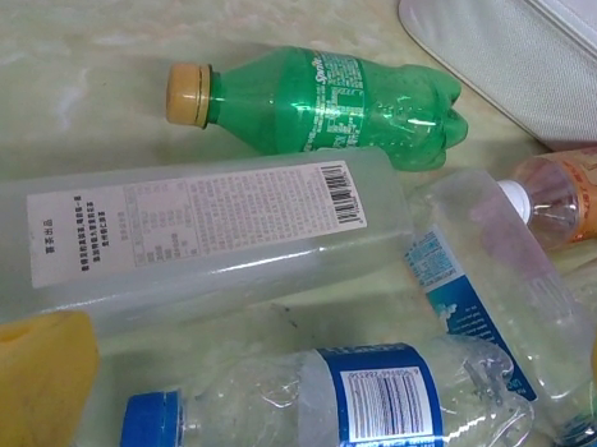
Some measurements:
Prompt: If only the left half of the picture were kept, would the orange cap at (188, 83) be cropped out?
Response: no

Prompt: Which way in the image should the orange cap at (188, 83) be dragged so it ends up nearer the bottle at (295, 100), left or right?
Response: right

